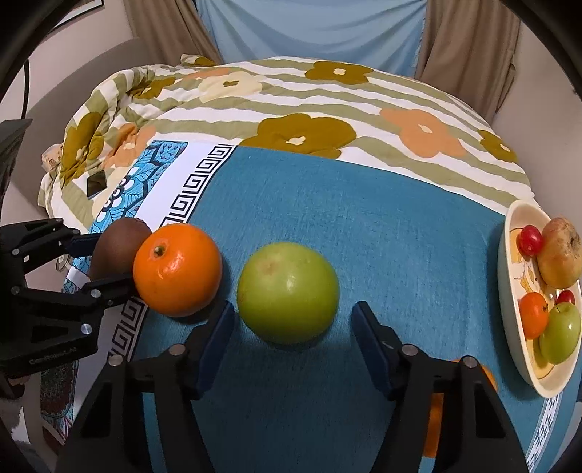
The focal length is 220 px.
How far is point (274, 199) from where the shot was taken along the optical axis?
17.2 centimetres

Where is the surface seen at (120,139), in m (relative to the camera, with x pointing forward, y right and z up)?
(0.560, -0.627, 0.398)

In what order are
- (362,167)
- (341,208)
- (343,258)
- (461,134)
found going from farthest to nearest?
(461,134), (362,167), (341,208), (343,258)

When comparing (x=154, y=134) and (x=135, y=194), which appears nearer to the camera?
(x=135, y=194)

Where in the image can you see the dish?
(509, 302)

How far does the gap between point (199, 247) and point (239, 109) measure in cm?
65.2

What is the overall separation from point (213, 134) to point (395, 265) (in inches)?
23.42

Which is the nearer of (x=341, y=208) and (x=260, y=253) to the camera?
(x=260, y=253)

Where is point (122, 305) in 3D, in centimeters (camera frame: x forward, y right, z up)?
(13.1, -13.1, -4.4)

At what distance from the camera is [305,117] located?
20.82 inches

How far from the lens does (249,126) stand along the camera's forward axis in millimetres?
538

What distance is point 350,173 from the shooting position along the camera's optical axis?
18.6cm

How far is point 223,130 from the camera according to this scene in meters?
0.54

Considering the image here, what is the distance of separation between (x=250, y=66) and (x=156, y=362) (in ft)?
3.63

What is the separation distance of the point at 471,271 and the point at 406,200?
0.273ft

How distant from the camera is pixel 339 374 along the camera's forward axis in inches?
4.42

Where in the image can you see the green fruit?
(288,293)

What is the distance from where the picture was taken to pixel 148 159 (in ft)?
0.68

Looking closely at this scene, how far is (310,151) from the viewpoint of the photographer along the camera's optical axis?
46.7cm
